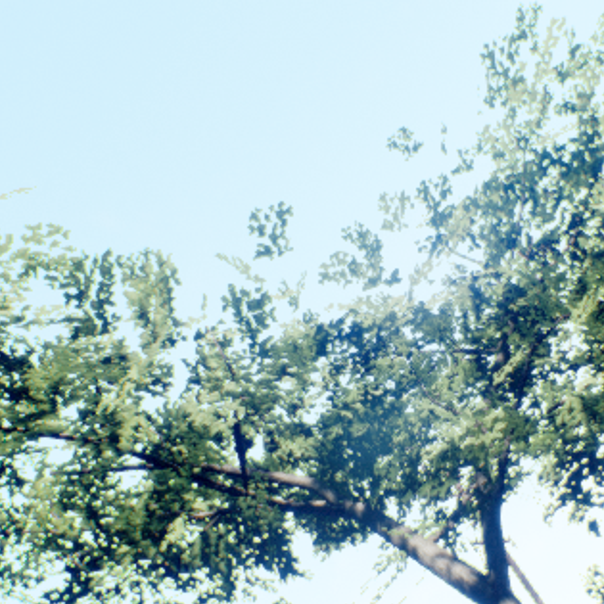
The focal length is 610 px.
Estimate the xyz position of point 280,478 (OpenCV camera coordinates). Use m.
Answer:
(-0.29, 3.12, 10.70)

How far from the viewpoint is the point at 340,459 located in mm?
11096

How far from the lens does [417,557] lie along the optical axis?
28.8 ft

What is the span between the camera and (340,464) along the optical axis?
1119 cm

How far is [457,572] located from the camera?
8139 mm

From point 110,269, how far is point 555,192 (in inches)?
304

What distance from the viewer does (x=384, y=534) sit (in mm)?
9426

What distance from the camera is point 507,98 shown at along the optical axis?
13.0 metres

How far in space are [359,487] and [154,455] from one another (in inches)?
185

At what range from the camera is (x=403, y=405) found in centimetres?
1229

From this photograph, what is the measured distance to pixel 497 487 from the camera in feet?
26.5

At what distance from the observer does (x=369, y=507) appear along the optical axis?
32.7 ft

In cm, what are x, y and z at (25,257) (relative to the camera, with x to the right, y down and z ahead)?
(-312, -46, 800)

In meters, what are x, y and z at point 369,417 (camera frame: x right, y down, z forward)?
(1.48, 2.43, 12.56)
